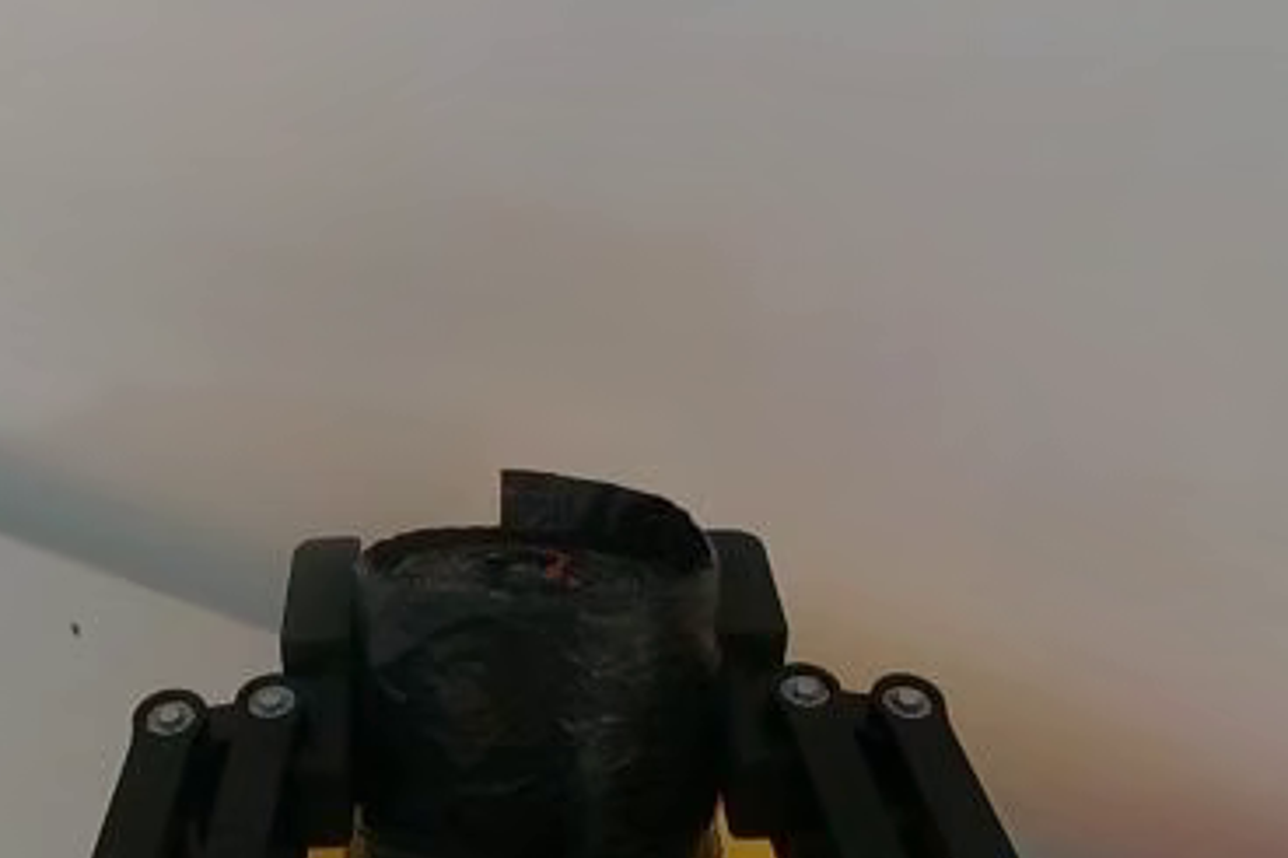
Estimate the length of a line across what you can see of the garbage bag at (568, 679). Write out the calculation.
Real span ≈ 4.1 cm
Edge pixels: (360, 684), (717, 676)
Span in pixels = √((717 − 360)² + (684 − 676)²) = 357 px
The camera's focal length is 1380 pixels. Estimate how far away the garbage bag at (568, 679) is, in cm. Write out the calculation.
Depth = focal length × real span / span in pixels = 1380 × 4.1 / 357 = 15.8 cm
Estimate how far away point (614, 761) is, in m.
0.152
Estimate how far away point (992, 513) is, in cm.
20.6
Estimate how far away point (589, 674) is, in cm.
15.2
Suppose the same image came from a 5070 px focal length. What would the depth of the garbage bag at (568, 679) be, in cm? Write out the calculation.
Depth = focal length × real span / span in pixels = 5070 × 4.1 / 357 = 58.2 cm
